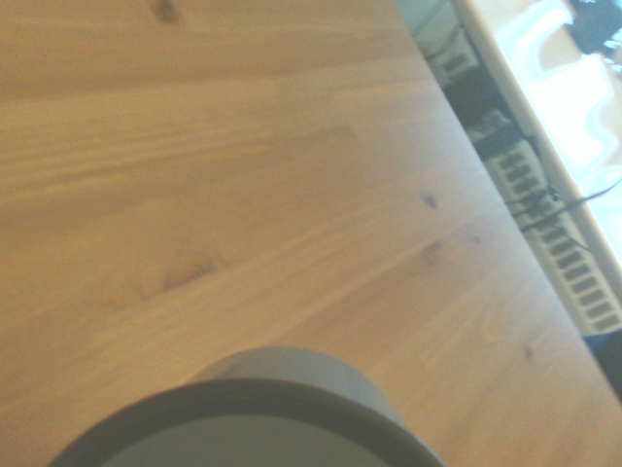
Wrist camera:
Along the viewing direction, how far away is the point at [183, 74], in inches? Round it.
Roughly 14 inches from the viewpoint.

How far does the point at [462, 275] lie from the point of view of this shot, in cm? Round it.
Roughly 49 centimetres from the viewpoint.

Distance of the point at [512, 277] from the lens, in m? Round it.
That's 0.56 metres.

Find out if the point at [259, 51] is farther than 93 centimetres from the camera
no

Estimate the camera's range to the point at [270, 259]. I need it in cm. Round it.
Roughly 34 centimetres from the viewpoint.

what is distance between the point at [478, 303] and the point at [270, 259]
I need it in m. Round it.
Somewhere around 0.23 metres.

